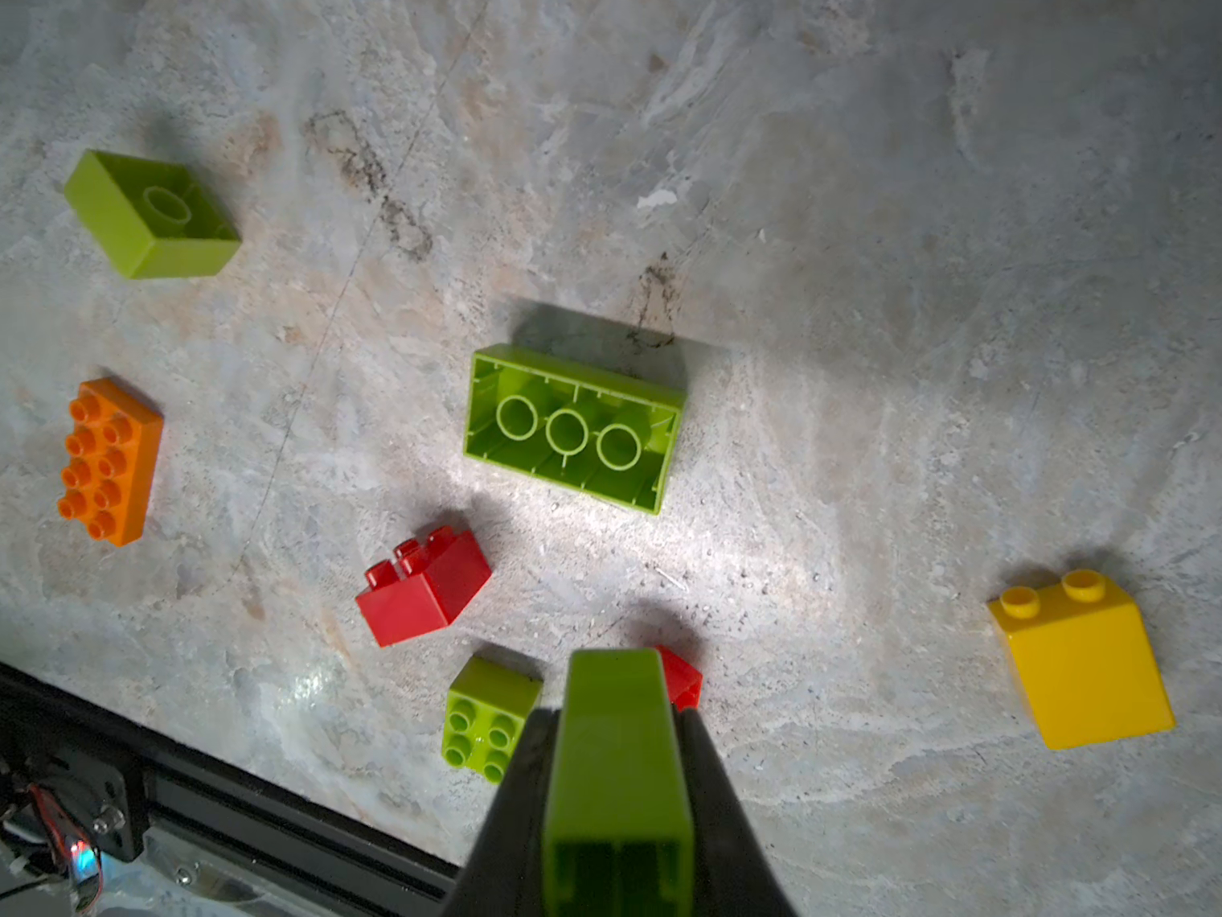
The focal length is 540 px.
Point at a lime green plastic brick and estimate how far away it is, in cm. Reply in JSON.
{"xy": [144, 207], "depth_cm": 17.3}
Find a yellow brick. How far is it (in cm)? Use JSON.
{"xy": [1087, 670], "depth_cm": 15.3}
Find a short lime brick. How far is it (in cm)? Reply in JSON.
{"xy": [492, 697], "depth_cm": 20.5}
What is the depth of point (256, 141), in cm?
18.2
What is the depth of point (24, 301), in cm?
22.4
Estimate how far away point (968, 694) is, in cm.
18.1
